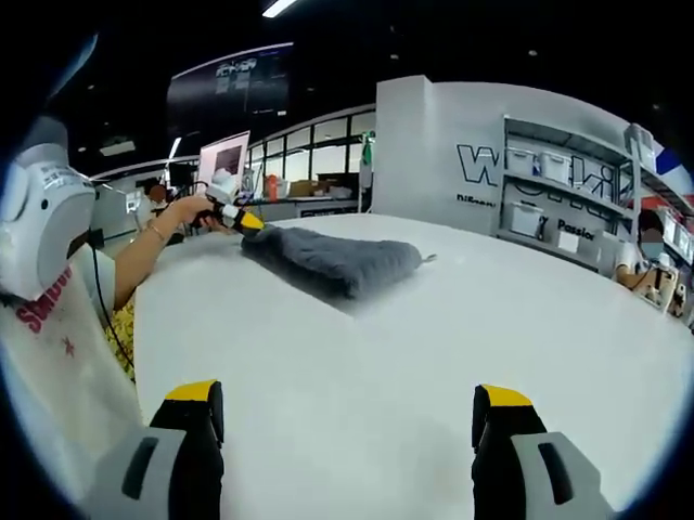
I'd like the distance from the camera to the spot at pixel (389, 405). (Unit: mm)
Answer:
About 141 mm
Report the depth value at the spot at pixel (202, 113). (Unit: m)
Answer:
About 0.592 m
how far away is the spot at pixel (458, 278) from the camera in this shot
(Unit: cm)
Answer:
About 37.6 cm
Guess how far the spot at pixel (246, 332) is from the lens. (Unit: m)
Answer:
About 0.213 m
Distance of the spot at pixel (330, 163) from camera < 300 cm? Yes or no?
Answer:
No
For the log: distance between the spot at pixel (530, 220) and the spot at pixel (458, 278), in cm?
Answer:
About 187.0 cm
